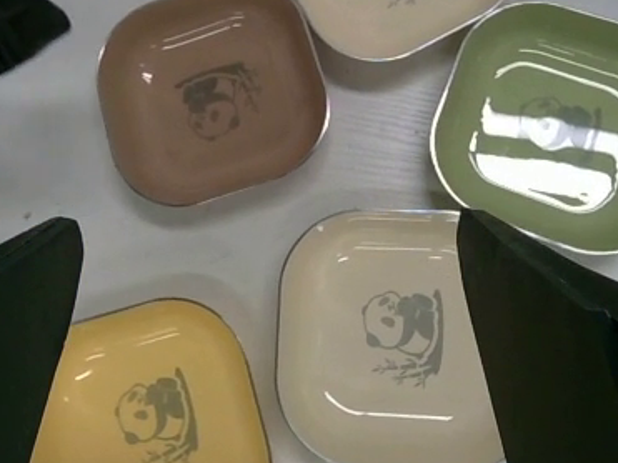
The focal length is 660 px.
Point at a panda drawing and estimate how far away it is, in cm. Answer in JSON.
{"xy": [405, 325], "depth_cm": 40.0}
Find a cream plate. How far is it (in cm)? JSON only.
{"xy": [382, 392], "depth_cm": 39.1}
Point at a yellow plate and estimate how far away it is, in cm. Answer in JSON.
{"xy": [152, 447], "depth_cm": 39.5}
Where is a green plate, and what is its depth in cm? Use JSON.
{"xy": [567, 122], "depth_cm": 41.7}
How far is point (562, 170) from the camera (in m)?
0.410
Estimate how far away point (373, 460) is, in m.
0.379
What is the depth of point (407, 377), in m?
0.393
